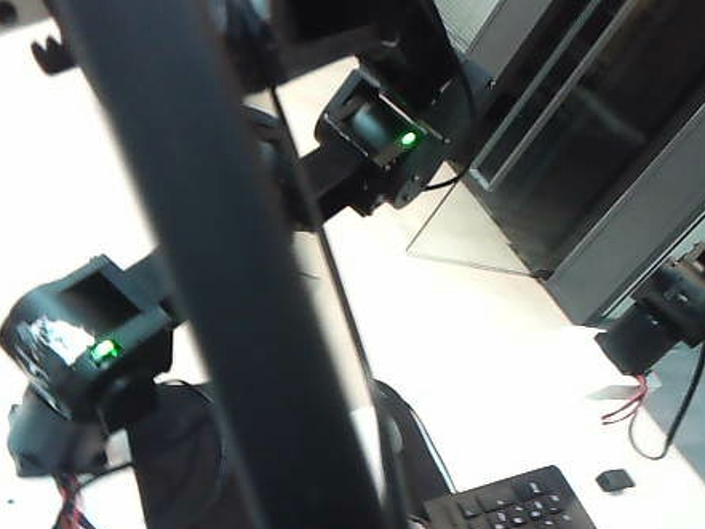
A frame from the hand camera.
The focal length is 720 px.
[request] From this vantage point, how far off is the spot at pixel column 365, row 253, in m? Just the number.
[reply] 2.501
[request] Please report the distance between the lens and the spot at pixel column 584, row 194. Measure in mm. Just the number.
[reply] 3289
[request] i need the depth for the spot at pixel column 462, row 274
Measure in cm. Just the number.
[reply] 281.0
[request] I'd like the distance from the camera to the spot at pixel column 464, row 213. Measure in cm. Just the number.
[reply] 329.6
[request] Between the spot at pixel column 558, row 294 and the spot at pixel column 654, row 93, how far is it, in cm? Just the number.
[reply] 95.9
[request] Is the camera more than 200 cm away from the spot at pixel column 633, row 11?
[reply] Yes.
